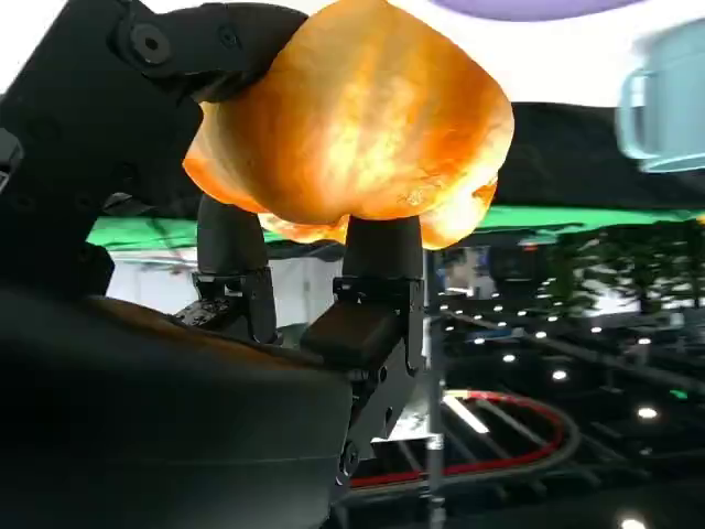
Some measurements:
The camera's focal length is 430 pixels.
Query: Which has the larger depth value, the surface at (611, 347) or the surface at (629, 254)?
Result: the surface at (611, 347)
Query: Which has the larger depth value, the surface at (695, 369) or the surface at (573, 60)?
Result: the surface at (695, 369)
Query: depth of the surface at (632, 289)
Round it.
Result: 3.9 metres
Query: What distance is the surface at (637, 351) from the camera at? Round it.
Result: 4.4 metres
